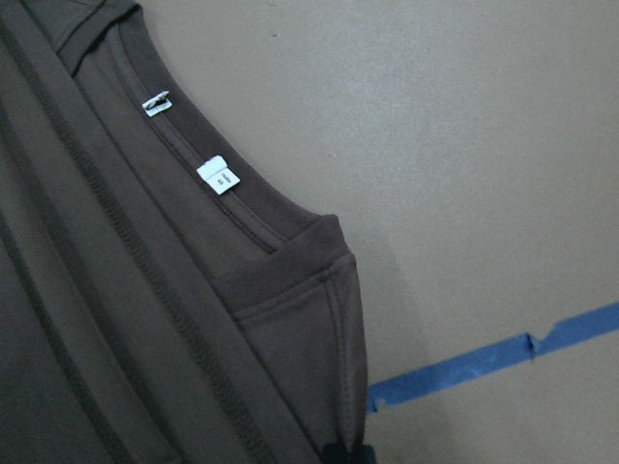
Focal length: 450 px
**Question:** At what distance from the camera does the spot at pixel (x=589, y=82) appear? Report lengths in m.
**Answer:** 0.214 m

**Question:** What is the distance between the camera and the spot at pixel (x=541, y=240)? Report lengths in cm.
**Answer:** 19.0 cm

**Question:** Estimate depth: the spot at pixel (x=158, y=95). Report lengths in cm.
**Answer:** 22.8 cm

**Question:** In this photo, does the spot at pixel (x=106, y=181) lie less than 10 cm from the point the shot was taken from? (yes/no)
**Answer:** No

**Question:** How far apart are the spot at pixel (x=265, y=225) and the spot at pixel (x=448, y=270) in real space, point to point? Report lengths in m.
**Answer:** 0.081 m

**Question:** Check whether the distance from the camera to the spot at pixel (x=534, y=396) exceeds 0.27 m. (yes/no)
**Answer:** No

